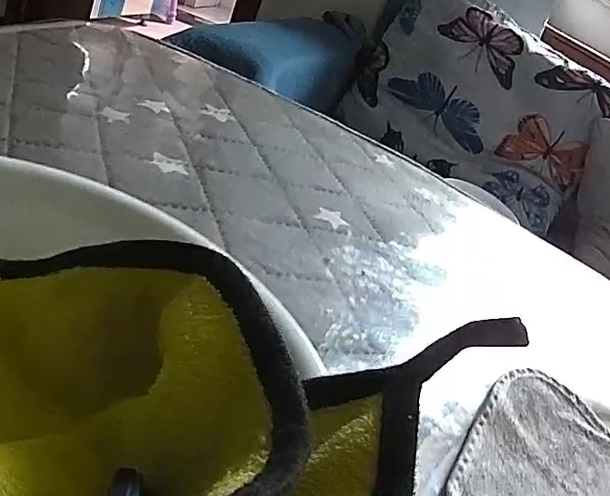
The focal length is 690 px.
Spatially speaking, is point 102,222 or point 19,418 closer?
point 19,418

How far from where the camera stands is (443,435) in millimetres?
277

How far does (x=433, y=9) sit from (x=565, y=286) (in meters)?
1.271

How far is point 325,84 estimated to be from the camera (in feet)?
5.099

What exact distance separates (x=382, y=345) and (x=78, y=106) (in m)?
0.252

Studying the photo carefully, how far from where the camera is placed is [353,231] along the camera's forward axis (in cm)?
41.4

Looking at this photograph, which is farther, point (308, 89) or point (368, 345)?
point (308, 89)

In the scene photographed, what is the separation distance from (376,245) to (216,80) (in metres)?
0.252

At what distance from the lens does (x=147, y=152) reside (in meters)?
0.402

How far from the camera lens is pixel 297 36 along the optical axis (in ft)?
4.908

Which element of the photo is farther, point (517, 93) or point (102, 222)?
point (517, 93)

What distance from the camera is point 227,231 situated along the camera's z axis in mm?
353

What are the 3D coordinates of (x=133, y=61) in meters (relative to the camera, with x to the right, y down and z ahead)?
(-0.138, -0.157, 0.550)

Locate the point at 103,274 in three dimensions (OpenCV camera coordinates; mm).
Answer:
(-56, 7, 188)

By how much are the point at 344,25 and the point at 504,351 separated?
1523 millimetres

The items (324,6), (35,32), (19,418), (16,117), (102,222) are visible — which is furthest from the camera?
(324,6)

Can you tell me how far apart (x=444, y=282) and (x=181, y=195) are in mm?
160

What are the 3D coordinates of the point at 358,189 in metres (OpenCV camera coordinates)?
(0.037, -0.040, 0.478)

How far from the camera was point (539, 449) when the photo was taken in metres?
0.295

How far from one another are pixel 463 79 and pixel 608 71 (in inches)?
22.19

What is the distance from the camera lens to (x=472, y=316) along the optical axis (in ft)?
1.239

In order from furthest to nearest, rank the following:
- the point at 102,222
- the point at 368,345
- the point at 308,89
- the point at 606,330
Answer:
1. the point at 308,89
2. the point at 606,330
3. the point at 368,345
4. the point at 102,222

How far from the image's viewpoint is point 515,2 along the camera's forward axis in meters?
1.730
